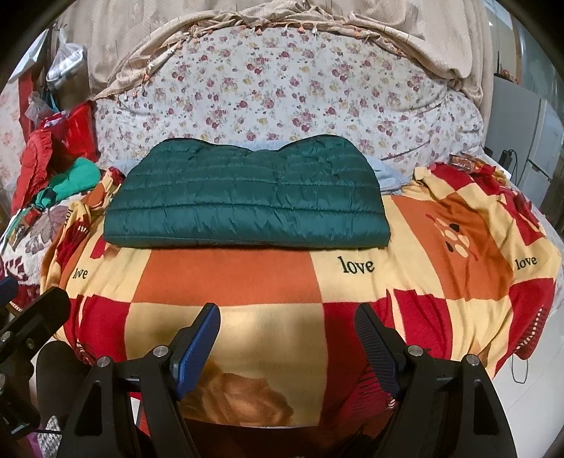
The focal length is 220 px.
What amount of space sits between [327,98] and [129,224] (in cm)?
59.7

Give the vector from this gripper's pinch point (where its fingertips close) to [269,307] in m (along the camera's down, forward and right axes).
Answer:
(0.031, 0.119, -0.018)

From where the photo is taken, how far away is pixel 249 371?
209mm

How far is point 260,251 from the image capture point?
30.5 cm

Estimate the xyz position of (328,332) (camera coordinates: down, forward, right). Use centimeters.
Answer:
(9.1, 22.7, 4.9)

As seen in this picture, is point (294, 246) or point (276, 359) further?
point (294, 246)

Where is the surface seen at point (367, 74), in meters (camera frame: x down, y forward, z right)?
(-0.543, 0.469, 0.258)

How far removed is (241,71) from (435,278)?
2.316ft

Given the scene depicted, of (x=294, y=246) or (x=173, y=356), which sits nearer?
(x=173, y=356)

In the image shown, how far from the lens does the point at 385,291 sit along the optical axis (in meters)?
0.253

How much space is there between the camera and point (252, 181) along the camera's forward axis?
28.6cm

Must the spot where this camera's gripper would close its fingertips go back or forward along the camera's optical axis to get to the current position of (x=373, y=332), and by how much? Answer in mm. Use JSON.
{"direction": "back", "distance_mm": 42}

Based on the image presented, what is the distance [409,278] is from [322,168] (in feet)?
0.719

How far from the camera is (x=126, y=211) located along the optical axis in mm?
274

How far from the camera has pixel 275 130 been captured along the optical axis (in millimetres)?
537

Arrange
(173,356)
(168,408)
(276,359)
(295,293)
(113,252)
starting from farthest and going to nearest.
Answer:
(113,252) → (295,293) → (276,359) → (173,356) → (168,408)

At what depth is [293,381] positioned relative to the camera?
205mm

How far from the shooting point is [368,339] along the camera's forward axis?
9.2 cm

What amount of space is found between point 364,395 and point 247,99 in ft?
2.323

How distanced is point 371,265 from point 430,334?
129mm

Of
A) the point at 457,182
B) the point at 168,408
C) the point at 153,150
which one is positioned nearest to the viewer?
the point at 168,408

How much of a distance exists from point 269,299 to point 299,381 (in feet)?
0.337

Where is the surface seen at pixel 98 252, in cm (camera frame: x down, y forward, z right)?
(0.4, 30.5, -35.7)

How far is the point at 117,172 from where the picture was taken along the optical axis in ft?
1.580

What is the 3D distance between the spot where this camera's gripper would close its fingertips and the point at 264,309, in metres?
0.124

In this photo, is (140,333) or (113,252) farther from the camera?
(113,252)

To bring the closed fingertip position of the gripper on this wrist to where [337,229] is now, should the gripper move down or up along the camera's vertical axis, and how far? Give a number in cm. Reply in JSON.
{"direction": "up", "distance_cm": 6.3}
